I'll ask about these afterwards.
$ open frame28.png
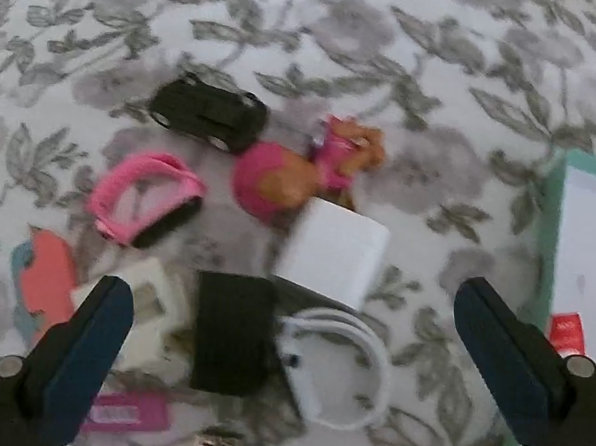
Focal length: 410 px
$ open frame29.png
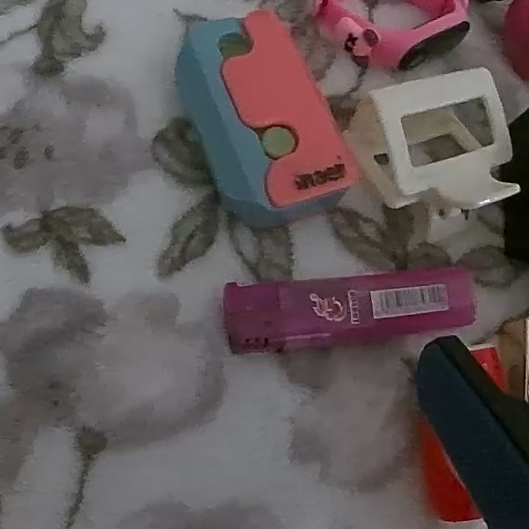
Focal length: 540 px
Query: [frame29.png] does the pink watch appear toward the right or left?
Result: right
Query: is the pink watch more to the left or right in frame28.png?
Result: left
